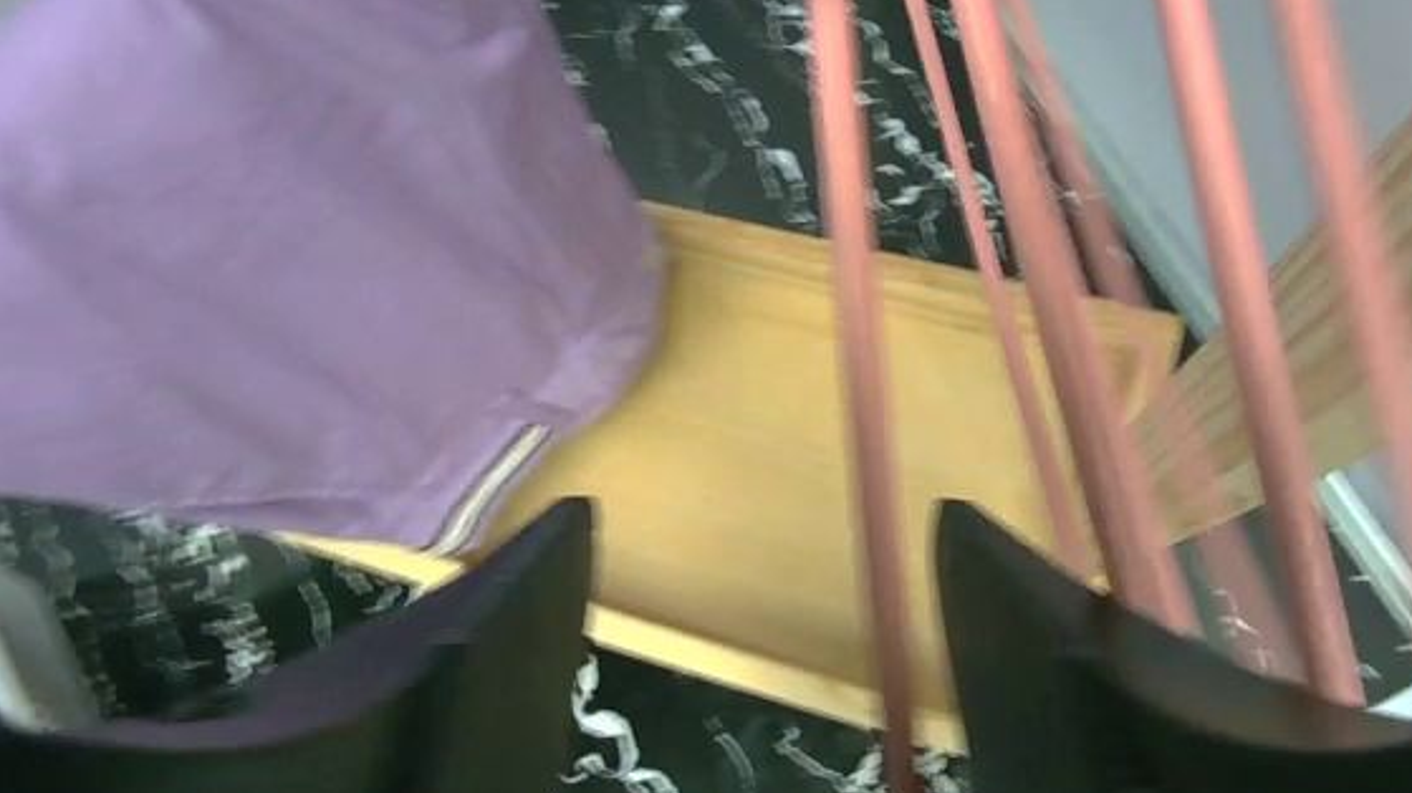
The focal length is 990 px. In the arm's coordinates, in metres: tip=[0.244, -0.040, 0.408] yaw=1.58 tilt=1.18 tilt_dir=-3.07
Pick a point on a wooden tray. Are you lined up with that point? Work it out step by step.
Wooden tray: at (716, 471)
Where the gripper would land if it went straight down: (884, 654)
Gap right in the image ≈ -0.090 m
Gap up in the image ≈ 0.102 m
Image right, in the arm's axes = (cos(yaw), sin(yaw)) = (cos(1.58), sin(1.58)) = (-0.009, 1.000)
Image up, in the arm's axes = (-sin(yaw), cos(yaw)) = (-1.000, -0.009)
Move = gap right × image right + gap up × image up = -0.090 × (-0.009, 1.000) + 0.102 × (-1.000, -0.009) = (-0.101, -0.091) m
Target = tip + move = (0.244, -0.040) + (-0.101, -0.091) = (0.143, -0.131) m
Length of the move = √((-0.101)² + (-0.091)²) = 0.136 m
Lined up (within 0.02 m)? 0.136 ≥ 0.02, so no
